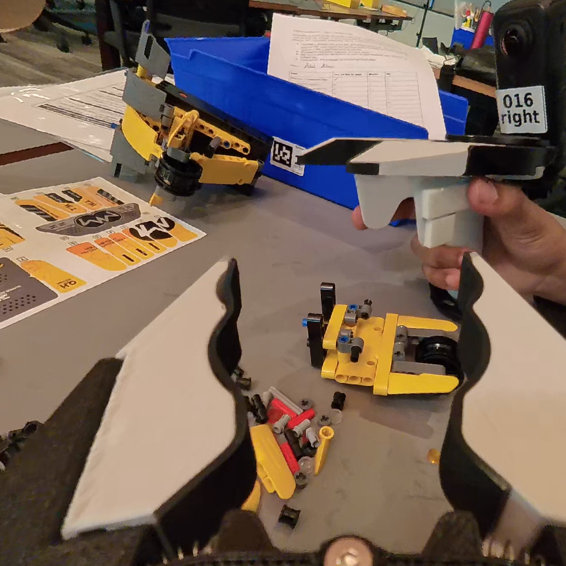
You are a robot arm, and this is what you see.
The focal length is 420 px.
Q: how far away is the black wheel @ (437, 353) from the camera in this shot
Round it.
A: Looks like 23 cm.
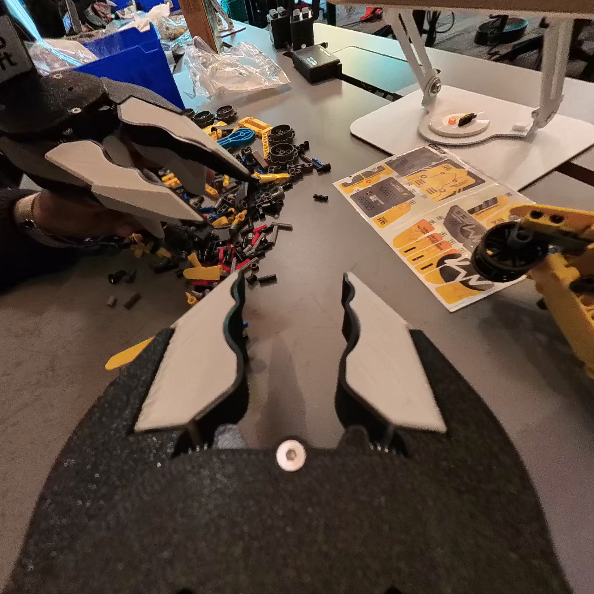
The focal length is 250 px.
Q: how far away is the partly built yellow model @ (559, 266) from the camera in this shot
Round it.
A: Looks like 13 cm.
